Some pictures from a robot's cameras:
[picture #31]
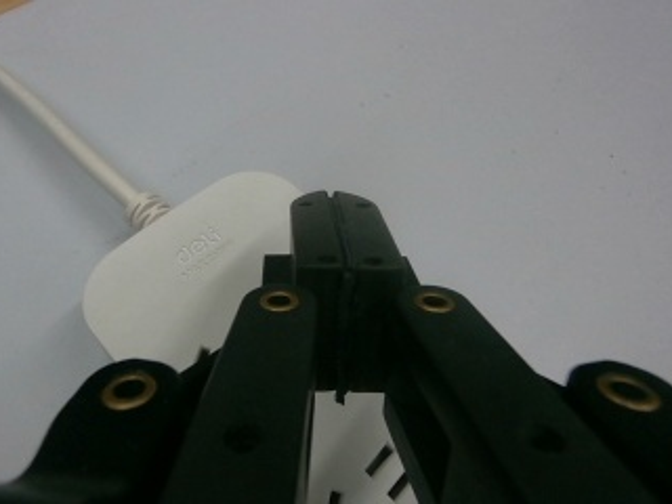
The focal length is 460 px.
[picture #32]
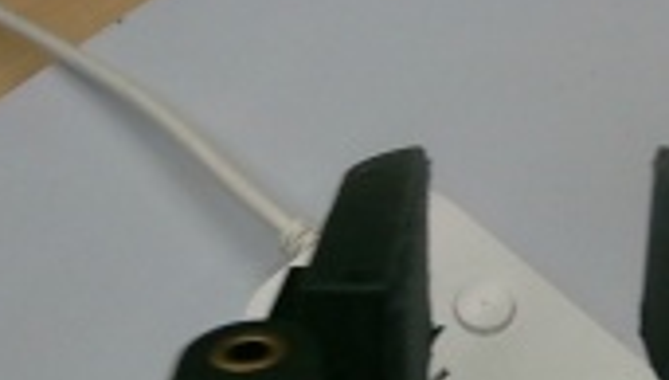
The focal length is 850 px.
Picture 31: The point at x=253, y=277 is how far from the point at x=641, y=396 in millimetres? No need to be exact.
82

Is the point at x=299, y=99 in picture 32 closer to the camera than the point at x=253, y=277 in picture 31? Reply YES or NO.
NO.

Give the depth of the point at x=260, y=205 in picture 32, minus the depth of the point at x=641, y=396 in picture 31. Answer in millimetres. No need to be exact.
199

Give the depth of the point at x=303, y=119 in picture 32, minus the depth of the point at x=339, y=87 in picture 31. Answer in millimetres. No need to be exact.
94

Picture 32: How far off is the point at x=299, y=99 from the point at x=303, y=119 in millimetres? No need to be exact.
10

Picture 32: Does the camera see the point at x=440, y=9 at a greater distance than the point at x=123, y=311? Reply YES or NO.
YES.

